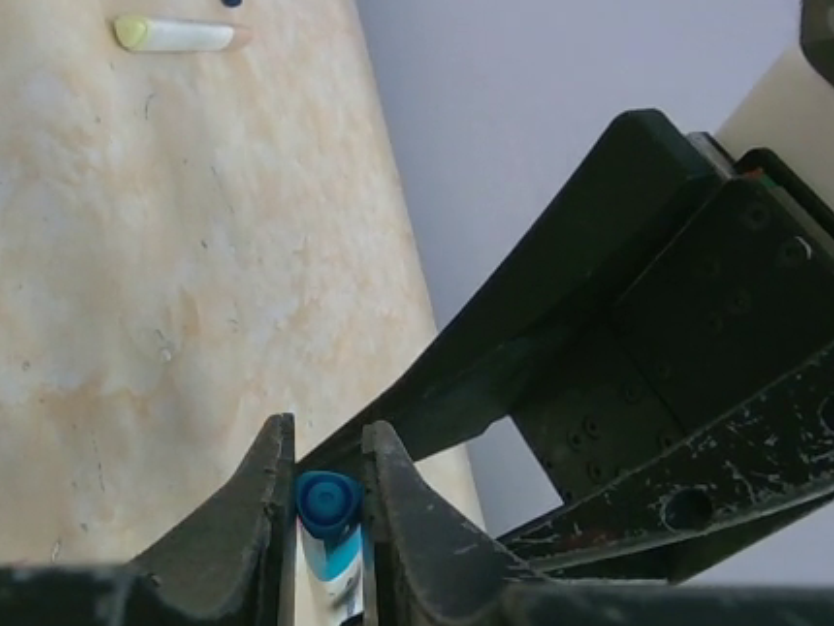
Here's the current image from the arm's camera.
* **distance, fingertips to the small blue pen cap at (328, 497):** 2.2 cm
